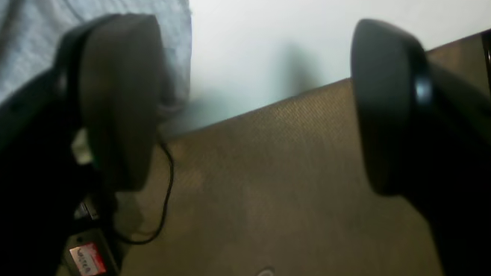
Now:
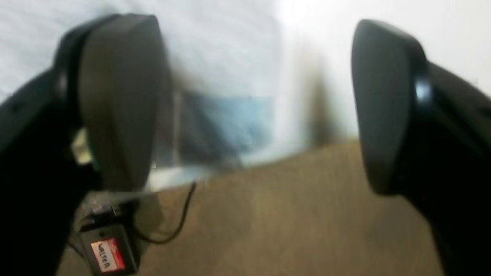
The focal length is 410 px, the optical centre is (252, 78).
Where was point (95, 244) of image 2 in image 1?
[73, 249]
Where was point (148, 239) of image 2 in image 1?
[129, 241]
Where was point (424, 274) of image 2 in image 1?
[404, 253]
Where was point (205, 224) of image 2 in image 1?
[186, 221]
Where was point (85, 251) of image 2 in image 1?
[64, 257]
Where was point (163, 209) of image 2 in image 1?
[142, 209]
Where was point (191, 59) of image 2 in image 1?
hidden
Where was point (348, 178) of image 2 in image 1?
[324, 165]
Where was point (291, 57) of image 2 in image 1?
[201, 25]
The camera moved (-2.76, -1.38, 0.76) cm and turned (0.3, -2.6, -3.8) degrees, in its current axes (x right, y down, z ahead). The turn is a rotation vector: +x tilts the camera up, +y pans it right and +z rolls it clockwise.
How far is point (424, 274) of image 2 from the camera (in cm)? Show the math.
In image 1: (404, 253)
Lens distortion: small
Corrected for the turn = (404, 253) rotated by (-0.3, 2.6, 3.8) degrees = (414, 269)
Disparity in x = 414 - 424 = -10 px
Pixels from centre = 414 - 252 = 162 px
Depth = (focal length * move right - pixels from centre * move ahead) / disparity = (410 * (-2.76) - 162 * 0.76) / (-10) = (-1131.6 - 123.12) / (-10) = -1254.72 / (-10) = 125.5 cm
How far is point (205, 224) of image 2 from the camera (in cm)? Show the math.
In image 1: (186, 221)
Lens distortion: small
Corrected for the turn = (186, 221) rotated by (-0.3, 2.6, 3.8) degrees = (196, 218)
Disparity in x = 196 - 205 = -9 px, too small to triangulate
Estimated depth ≈ 111.2 cm
